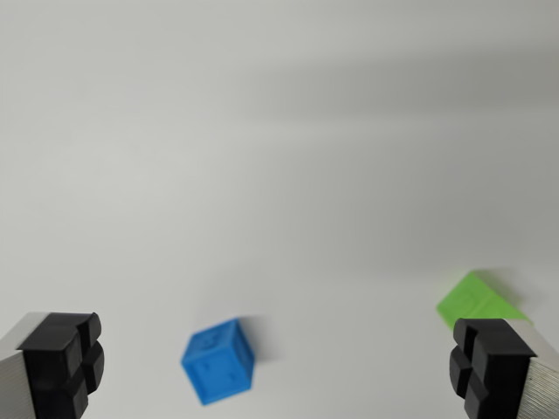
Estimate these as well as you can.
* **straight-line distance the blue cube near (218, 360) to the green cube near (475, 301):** 25 centimeters
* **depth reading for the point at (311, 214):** 44 centimeters
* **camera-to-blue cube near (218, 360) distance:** 43 centimeters
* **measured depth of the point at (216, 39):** 41 centimeters
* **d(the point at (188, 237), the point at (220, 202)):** 5 centimeters
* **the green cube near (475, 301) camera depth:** 41 centimeters
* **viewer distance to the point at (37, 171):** 44 centimeters
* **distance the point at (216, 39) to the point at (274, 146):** 11 centimeters
